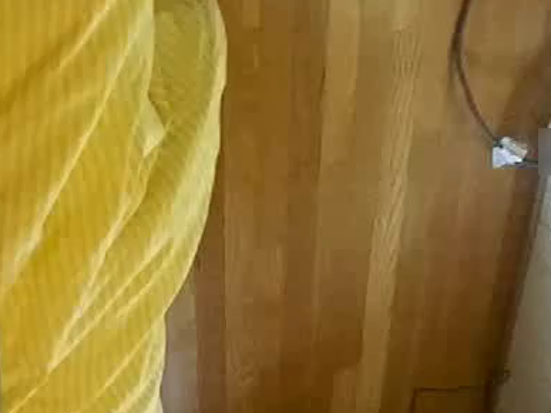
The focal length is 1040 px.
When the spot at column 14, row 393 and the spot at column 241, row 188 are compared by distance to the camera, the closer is the spot at column 14, row 393.
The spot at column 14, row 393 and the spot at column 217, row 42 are 0.3 m apart.
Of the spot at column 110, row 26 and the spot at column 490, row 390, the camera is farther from the spot at column 490, row 390.
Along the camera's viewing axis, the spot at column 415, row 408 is 2.2 m out.
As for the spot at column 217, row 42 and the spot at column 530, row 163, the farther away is the spot at column 530, row 163.
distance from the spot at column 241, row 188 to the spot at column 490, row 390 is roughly 0.9 m
